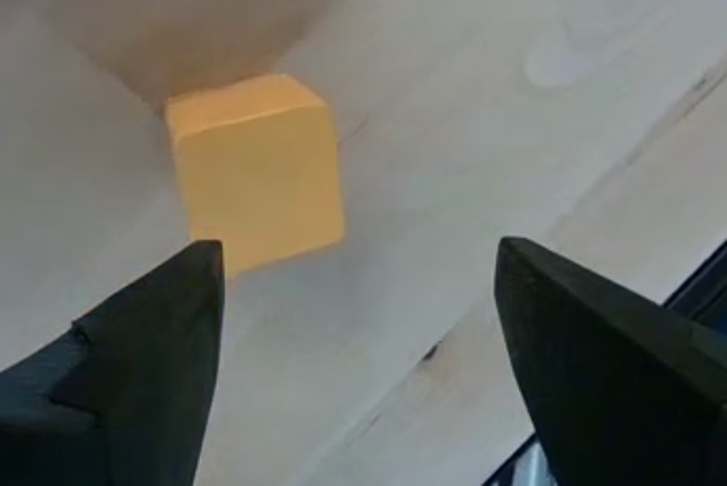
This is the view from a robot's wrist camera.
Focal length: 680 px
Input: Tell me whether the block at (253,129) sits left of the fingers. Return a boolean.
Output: true
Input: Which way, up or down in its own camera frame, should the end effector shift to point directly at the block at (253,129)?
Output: Needs to go up.
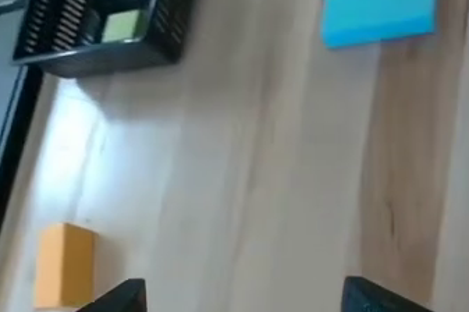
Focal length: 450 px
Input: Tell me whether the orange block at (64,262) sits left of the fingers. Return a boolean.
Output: true
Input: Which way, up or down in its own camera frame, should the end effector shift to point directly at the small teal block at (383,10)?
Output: Needs to go up.
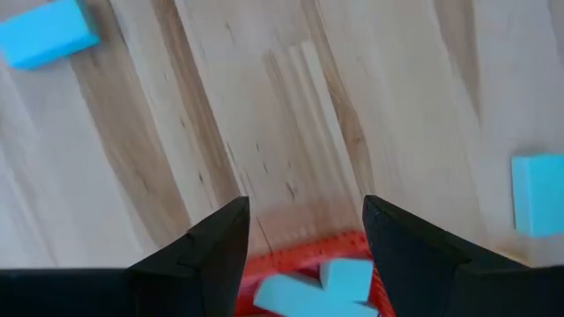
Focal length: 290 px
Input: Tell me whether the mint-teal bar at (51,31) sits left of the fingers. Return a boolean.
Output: true
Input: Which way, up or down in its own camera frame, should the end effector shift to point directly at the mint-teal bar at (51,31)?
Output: Needs to go up.
